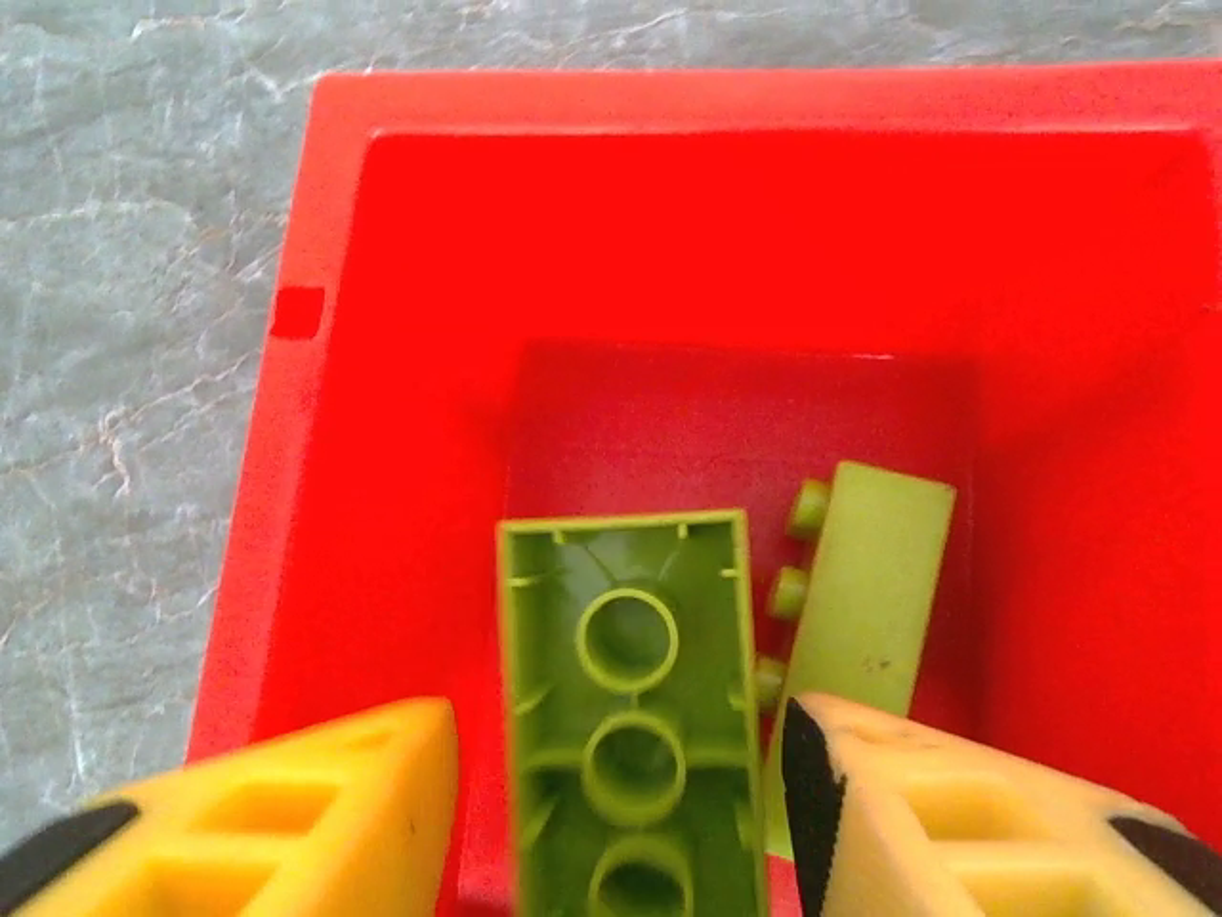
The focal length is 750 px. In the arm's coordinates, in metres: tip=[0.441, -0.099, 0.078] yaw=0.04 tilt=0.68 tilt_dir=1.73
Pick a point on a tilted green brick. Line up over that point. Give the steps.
Tilted green brick: at (875, 583)
Going straight down, the gripper lands at: (610, 738)
Error right in the picture ≈ 0.042 m
Error up in the picture ≈ 0.020 m
Picture right, in the arm's axes = (cos(yaw), sin(yaw)) = (cos(0.04), sin(0.04)) = (0.999, 0.040)
Picture up, in the arm's axes = (-sin(yaw), cos(yaw)) = (-0.040, 0.999)
Move = error right · picture right + error up · picture up = 0.042 · (0.999, 0.040) + 0.020 · (-0.040, 0.999) = (0.041, 0.022) m
Target = tip + move = (0.441, -0.099) + (0.041, 0.022) = (0.482, -0.077) m
Length of the move = √(0.041² + 0.022²) = 0.047 m
Lined up before the move (within 0.02 m)? 0.047 ≥ 0.02, so no
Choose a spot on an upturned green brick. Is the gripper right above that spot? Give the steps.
Upturned green brick: at (625, 631)
Going straight down, the gripper lands at: (610, 738)
Error right in the picture ≈ 0.003 m
Error up in the picture ≈ 0.013 m
Picture right, in the arm's axes = (cos(yaw), sin(yaw)) = (cos(0.04), sin(0.04)) = (0.999, 0.040)
Picture up, in the arm's axes = (-sin(yaw), cos(yaw)) = (-0.040, 0.999)
Move = error right · picture right + error up · picture up = 0.003 · (0.999, 0.040) + 0.013 · (-0.040, 0.999) = (0.002, 0.013) m
Target = tip + move = (0.441, -0.099) + (0.002, 0.013) = (0.443, -0.086) m
Length of the move = √(0.002² + 0.013²) = 0.013 m
Lined up (within 0.02 m)? 0.013 < 0.02, so yes
